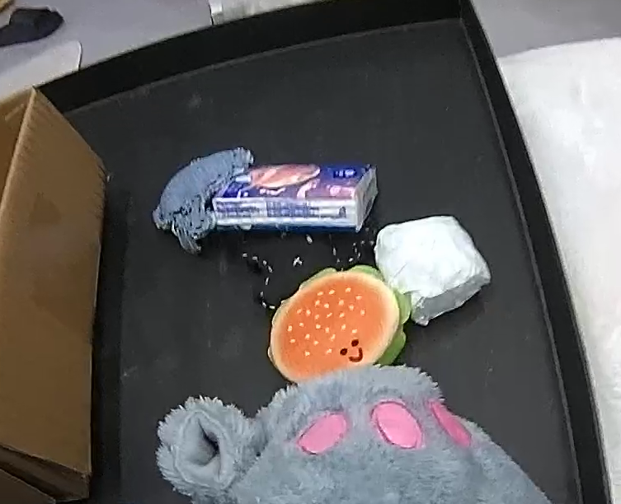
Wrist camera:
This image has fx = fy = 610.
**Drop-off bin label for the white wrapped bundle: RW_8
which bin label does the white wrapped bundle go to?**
The white wrapped bundle goes to bin RW_8.

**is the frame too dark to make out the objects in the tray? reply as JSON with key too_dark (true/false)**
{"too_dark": false}

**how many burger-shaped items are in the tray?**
There is one burger-shaped item in the tray.

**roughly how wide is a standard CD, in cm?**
A standard CD is 12 cm across.

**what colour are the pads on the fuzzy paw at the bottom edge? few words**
bright pink

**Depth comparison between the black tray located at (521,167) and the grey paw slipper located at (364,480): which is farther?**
The black tray.

